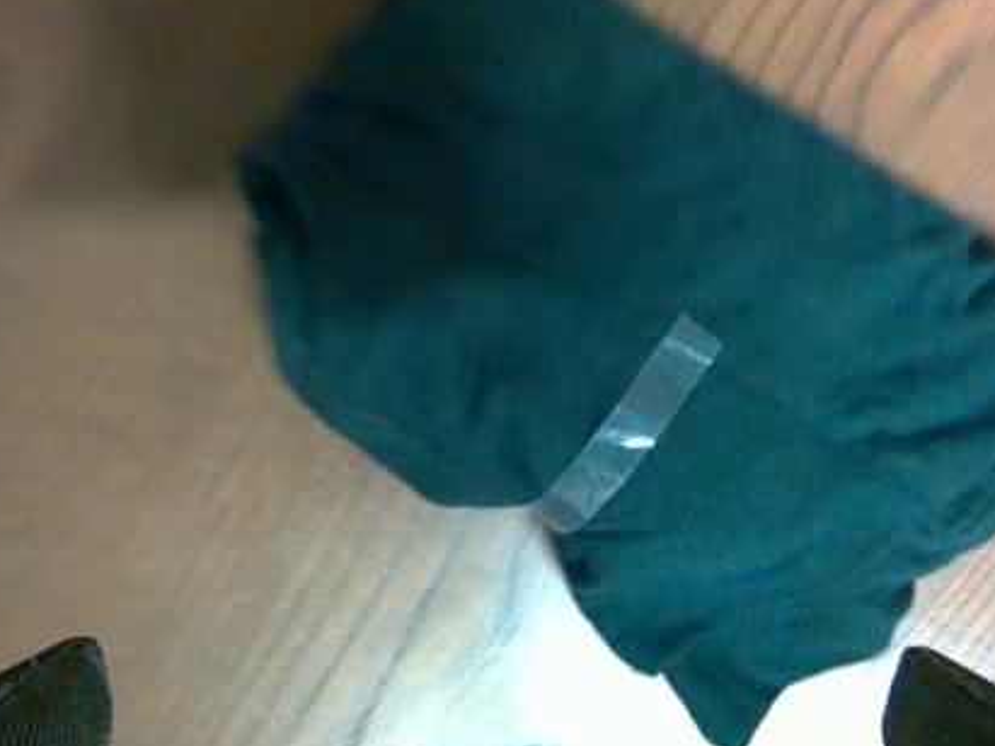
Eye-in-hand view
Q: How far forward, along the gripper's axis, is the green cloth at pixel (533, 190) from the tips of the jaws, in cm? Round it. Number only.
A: 12
